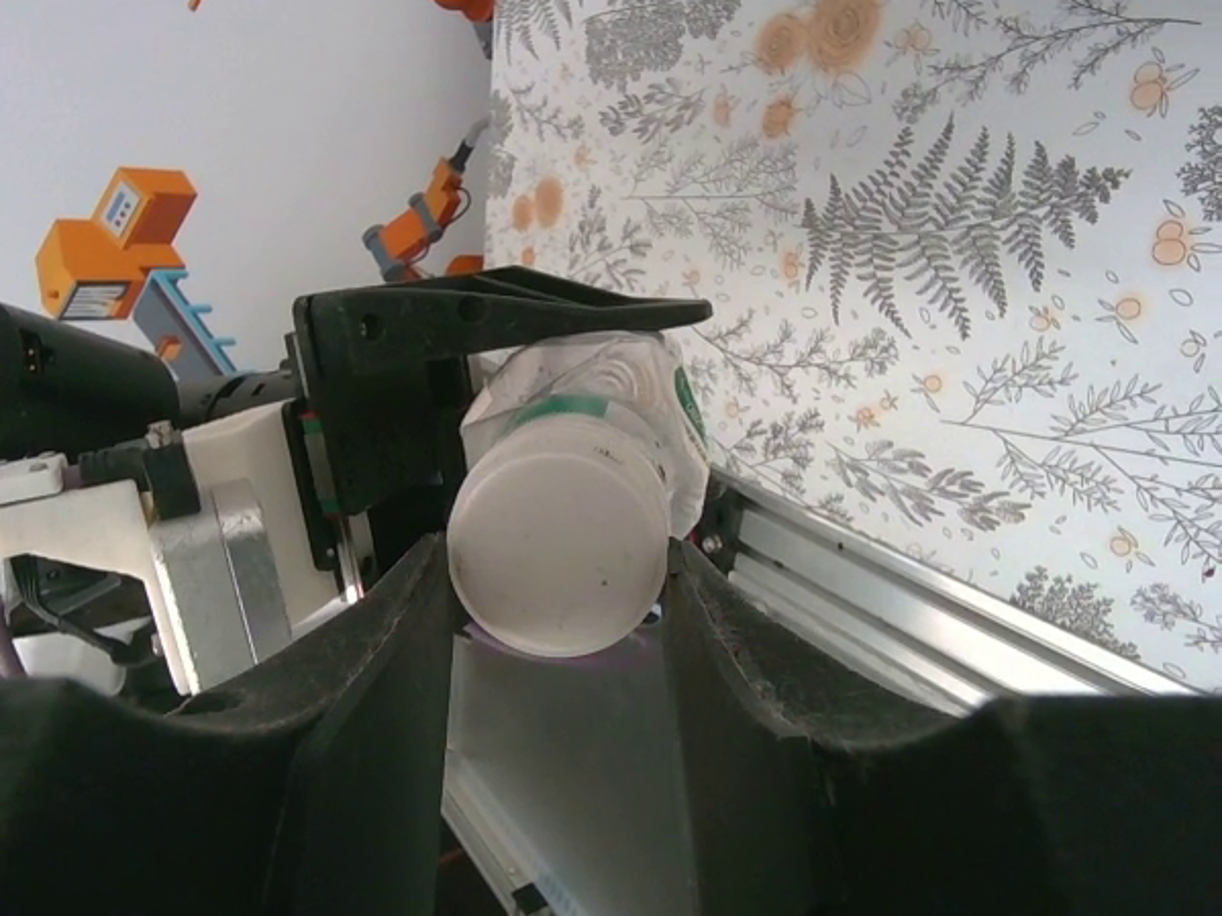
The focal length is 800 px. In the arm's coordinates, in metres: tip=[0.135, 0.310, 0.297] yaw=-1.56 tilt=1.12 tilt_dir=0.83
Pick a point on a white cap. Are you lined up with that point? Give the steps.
White cap: at (553, 551)
Going straight down, the gripper lands at: (1197, 424)
Offset right in the picture ≈ 0.011 m (measured parallel to the ground, though from here the point appears left of the landing spot)
Offset up in the picture ≈ 0.006 m (measured parallel to the ground, though from here the point appears below the landing spot)
Picture right, in the arm's axes = (cos(yaw), sin(yaw)) = (cos(-1.56), sin(-1.56)) = (0.011, -1.000)
Picture up, in the arm's axes = (-sin(yaw), cos(yaw)) = (1.000, 0.011)
Move = offset right × picture right + offset up × picture up = 0.011 × (0.011, -1.000) + 0.006 × (1.000, 0.011) = (0.006, -0.011) m
Target = tip + move = (0.135, 0.310) + (0.006, -0.011) = (0.141, 0.299) m
Length of the move = √(0.006² + (-0.011)²) = 0.013 m
Lined up (within 0.02 m)? 0.013 < 0.02, so yes
